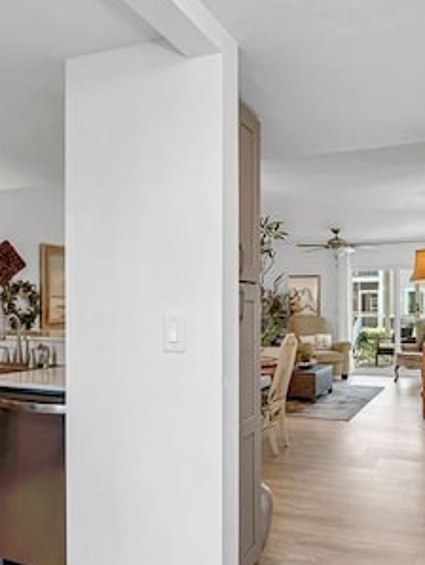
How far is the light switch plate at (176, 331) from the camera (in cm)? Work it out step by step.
Edge pixels: (175, 309), (175, 353)
Physical size ≈ 14.4 cm
Size in the image = 353 - 309 = 44 px
Focal length ≈ 540 px
Distance from the camera = focal length * physical size / size in the image = 540 * 14.4 / 44 = 176.7 cm
